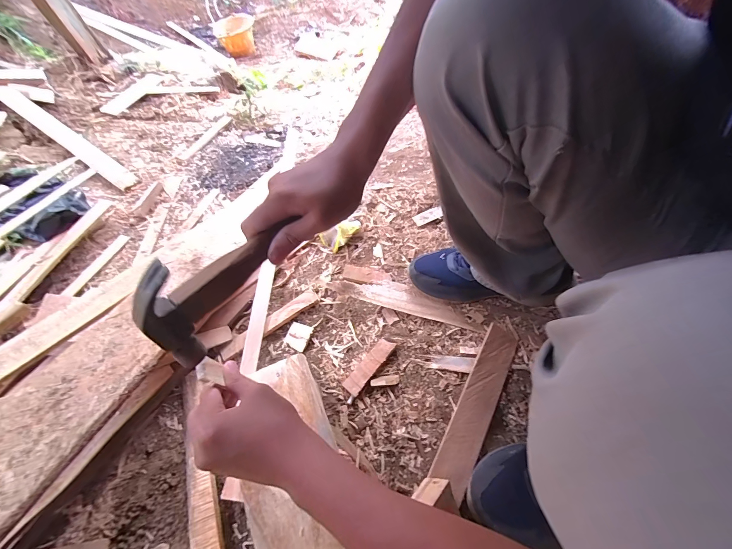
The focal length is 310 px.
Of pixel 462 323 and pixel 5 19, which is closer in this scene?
pixel 462 323

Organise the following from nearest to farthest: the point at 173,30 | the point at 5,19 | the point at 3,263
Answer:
1. the point at 3,263
2. the point at 5,19
3. the point at 173,30

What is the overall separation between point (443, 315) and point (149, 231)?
687 millimetres

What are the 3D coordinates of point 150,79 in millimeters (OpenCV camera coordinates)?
(-777, -701, 1121)

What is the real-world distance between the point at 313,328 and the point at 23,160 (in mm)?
872

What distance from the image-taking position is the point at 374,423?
0.498m

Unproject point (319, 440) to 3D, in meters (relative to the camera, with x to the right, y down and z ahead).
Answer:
(-0.041, 0.145, 0.271)

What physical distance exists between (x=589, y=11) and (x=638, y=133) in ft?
0.318

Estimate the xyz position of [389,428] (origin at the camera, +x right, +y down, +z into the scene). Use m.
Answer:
(0.037, 0.242, 0.490)

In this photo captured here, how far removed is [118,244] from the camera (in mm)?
710

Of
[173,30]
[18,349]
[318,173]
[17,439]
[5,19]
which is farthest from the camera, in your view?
[173,30]

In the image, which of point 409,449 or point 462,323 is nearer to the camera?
point 409,449

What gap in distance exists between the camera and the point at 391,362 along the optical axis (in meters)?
0.546

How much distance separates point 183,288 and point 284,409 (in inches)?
5.50

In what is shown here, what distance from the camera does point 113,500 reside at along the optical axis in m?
0.456

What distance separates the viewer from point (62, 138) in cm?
82.2

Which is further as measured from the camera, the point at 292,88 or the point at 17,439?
the point at 292,88

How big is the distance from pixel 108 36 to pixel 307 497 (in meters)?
2.010

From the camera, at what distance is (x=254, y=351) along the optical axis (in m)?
0.572

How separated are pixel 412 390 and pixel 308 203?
0.379 metres

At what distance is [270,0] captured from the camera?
2178mm

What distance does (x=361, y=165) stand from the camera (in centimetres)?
29.6

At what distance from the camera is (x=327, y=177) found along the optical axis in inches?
11.15
